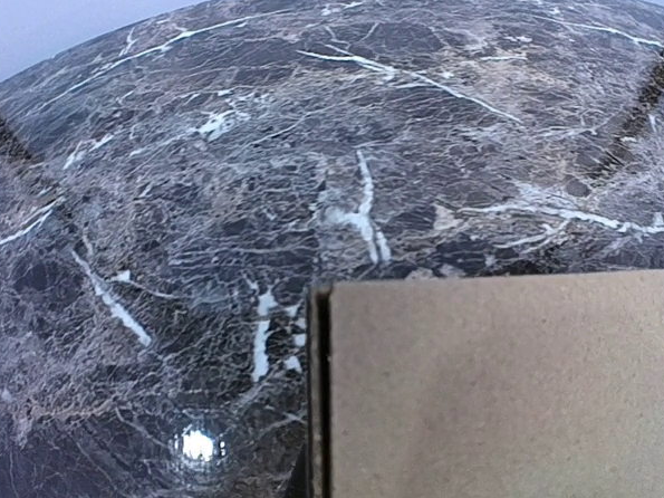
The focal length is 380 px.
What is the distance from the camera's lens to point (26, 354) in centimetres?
15.4

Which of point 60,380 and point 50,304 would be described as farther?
point 50,304

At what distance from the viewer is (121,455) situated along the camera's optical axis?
0.423ft

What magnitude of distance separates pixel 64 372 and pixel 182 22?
1.131 feet

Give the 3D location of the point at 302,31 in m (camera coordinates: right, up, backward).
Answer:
(-0.024, 0.181, -0.285)

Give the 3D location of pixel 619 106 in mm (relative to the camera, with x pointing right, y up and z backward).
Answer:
(219, 108, -220)

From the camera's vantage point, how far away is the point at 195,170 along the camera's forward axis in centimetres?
20.8

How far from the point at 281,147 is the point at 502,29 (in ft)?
0.769

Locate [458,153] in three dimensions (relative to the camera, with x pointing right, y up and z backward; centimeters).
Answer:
(7.0, 5.3, -19.9)

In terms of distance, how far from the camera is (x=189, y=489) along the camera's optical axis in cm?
12.2

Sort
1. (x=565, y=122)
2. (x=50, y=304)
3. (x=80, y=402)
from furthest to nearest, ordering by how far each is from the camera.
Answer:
(x=565, y=122), (x=50, y=304), (x=80, y=402)

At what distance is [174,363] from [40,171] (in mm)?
204

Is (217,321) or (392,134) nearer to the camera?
(217,321)

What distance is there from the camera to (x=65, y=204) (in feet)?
0.677

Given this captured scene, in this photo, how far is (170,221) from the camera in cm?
19.0

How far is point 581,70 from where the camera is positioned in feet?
0.800

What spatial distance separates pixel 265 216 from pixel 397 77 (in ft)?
0.449

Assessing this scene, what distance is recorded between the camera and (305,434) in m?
0.134

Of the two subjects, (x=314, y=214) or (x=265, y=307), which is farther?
(x=314, y=214)

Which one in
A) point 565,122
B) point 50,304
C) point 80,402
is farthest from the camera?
point 565,122

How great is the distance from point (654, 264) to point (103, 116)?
0.383 meters

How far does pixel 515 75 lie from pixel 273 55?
182 mm

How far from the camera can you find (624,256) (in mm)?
158
